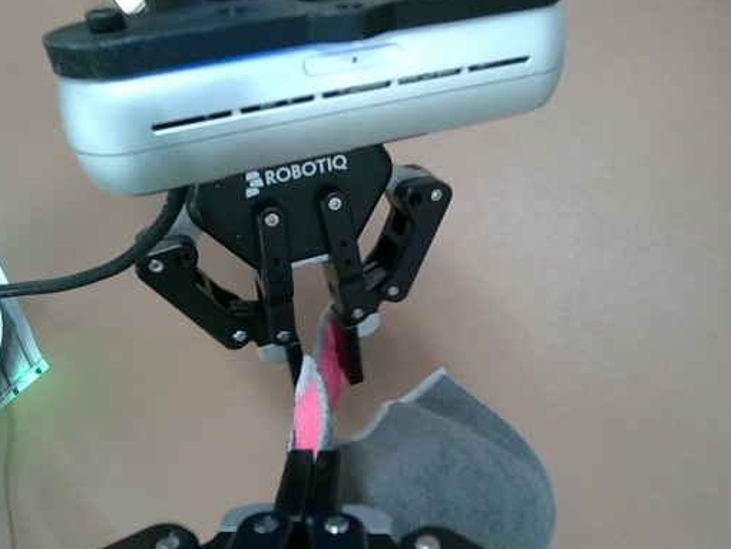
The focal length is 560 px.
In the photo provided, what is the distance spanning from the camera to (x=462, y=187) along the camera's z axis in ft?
1.808

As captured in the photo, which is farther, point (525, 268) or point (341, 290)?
point (525, 268)

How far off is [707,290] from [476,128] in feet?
0.838

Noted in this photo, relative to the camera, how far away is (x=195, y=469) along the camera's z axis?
57.1cm

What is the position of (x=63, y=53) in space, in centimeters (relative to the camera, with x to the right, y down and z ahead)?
(-6.8, -5.0, 12.3)

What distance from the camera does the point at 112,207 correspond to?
658mm

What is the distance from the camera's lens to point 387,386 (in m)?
0.535

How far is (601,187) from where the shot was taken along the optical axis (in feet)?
1.697

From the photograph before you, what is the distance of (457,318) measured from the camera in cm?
52.9

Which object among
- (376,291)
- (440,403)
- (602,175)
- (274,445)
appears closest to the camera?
(440,403)

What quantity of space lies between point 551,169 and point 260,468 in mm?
409

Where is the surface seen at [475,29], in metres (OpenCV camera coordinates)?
(0.028, -0.063, 0.144)

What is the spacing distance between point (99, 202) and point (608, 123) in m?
0.570

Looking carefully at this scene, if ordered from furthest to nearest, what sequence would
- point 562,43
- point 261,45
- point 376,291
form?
point 376,291 → point 562,43 → point 261,45

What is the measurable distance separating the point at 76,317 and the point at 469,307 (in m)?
0.454

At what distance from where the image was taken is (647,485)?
464mm

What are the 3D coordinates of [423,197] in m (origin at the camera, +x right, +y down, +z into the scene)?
(0.024, -0.032, 0.232)

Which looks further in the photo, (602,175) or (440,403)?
(602,175)

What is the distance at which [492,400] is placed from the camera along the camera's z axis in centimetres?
50.8

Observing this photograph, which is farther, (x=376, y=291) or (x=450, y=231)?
(x=450, y=231)

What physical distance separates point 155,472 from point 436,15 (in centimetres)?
57.5

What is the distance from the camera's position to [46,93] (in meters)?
0.718

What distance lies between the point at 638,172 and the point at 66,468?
67.2cm
